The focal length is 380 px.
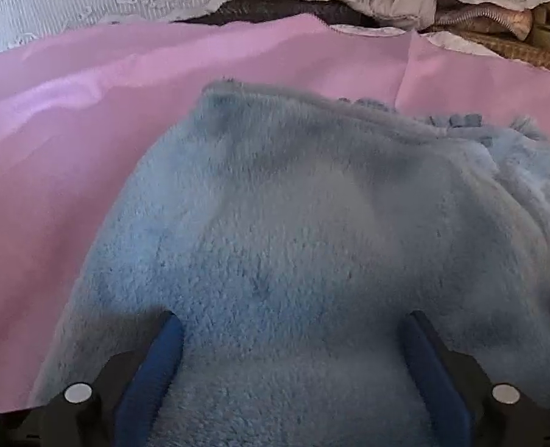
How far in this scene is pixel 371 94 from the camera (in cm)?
27.1

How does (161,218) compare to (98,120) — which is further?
(98,120)

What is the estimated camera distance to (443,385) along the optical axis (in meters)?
0.078

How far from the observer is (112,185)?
20.6 centimetres

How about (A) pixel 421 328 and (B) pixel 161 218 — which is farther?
(B) pixel 161 218

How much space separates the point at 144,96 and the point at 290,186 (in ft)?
0.652

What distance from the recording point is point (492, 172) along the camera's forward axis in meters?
0.147

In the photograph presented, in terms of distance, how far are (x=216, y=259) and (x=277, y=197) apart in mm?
36

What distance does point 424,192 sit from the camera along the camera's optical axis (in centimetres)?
14.1

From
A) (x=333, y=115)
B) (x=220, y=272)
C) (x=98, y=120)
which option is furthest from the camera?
(x=98, y=120)

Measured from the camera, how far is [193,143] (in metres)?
0.162

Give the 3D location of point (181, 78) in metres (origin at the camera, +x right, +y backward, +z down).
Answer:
(-0.083, -0.305, -0.126)

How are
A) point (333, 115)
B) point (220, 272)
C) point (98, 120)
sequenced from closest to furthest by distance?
1. point (220, 272)
2. point (333, 115)
3. point (98, 120)

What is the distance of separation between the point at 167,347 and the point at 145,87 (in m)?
0.260

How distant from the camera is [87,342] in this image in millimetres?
101

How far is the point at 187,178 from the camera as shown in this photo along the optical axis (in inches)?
5.83

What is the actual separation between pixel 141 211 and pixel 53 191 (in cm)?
10.7

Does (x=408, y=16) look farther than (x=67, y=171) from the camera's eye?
Yes

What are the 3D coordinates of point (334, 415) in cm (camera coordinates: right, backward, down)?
(1.5, -8.7, 4.9)

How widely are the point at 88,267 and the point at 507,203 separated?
159 millimetres

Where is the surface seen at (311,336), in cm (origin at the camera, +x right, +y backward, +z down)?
(1.1, -10.6, 3.3)

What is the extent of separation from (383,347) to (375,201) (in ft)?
0.198

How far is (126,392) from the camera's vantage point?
0.074 m
